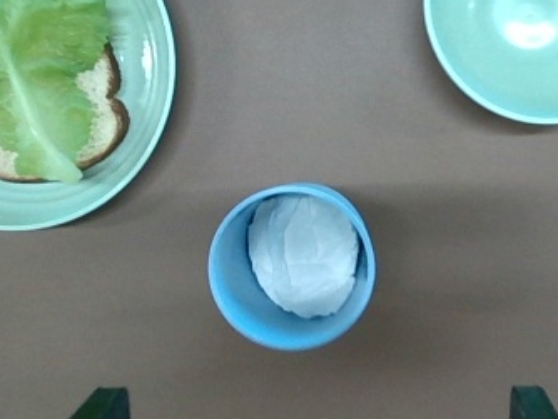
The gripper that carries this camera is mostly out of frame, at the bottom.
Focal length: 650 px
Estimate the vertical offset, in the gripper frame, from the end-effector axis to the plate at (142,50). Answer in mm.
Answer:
107 millimeters up.
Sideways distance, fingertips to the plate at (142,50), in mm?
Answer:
126 millimeters to the left.
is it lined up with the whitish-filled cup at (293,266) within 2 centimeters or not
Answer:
No.
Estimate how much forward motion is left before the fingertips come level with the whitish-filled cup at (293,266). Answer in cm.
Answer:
19.7 centimeters.
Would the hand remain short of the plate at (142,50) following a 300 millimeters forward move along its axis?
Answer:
No.
